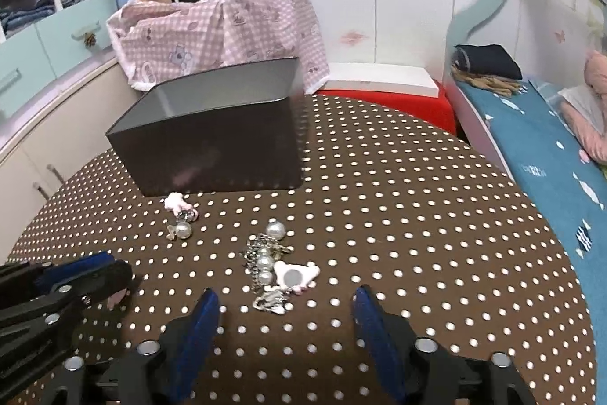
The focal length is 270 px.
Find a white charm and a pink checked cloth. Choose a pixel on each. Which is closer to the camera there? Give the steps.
White charm: pixel (293, 277), depth ≈ 14.0 cm
Pink checked cloth: pixel (249, 19), depth ≈ 62.0 cm
Compare the depths: 14.0 < 62.0
Answer: white charm
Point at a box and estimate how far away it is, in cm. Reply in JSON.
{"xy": [229, 129], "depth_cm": 15.6}
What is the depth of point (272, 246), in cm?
15.5
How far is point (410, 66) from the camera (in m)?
1.14
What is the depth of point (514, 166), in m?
0.56
